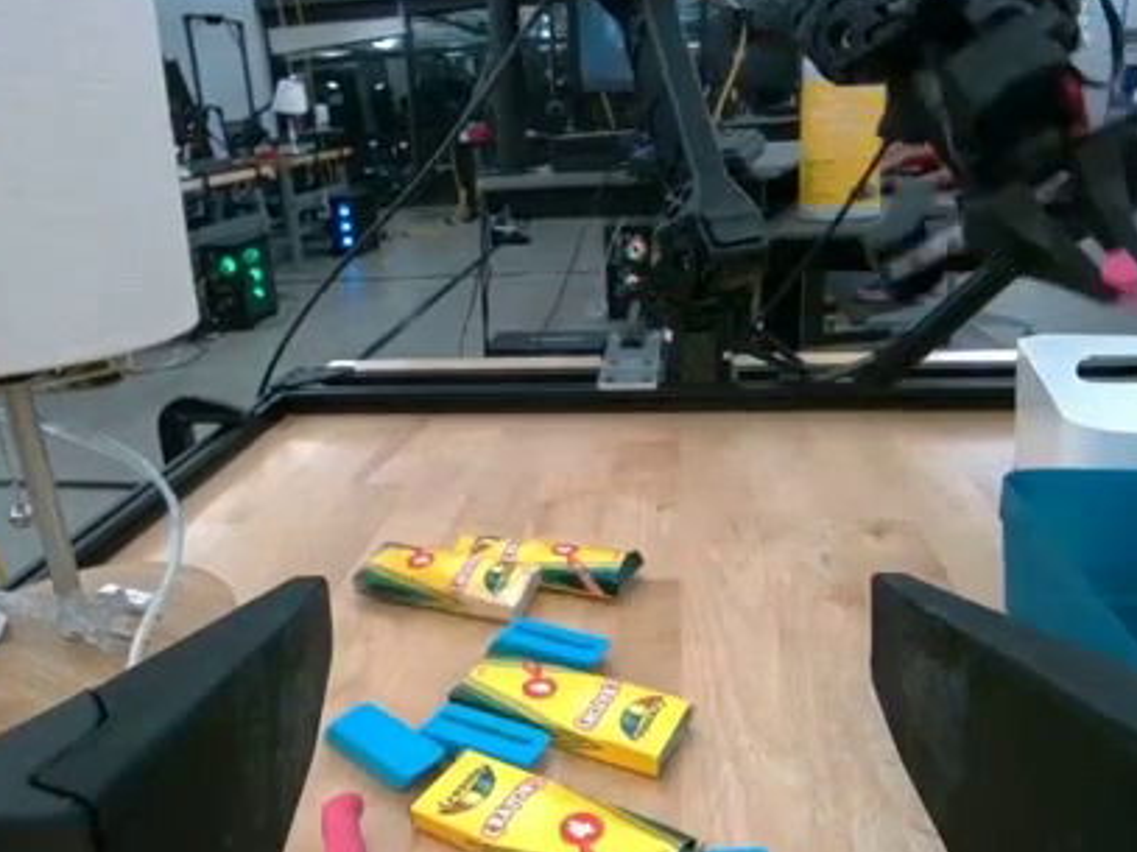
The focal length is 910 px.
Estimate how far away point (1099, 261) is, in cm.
42.9
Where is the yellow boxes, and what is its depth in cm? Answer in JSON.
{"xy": [568, 710], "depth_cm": 37.5}
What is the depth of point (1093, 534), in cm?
42.7
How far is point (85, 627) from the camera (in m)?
0.393
